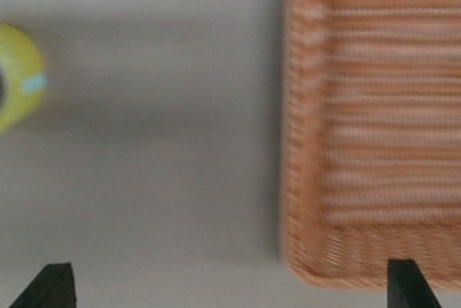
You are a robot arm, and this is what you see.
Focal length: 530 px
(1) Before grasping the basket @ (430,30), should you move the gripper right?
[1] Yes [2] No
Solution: 1
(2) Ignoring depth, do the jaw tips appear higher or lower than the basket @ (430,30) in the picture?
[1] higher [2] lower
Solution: 2
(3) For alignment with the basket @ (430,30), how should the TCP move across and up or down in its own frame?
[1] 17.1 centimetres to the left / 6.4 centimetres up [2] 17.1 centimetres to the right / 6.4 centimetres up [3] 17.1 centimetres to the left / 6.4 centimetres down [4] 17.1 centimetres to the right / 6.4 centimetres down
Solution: 2
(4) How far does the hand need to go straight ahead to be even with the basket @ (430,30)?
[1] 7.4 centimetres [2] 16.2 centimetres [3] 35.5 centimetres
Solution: 3
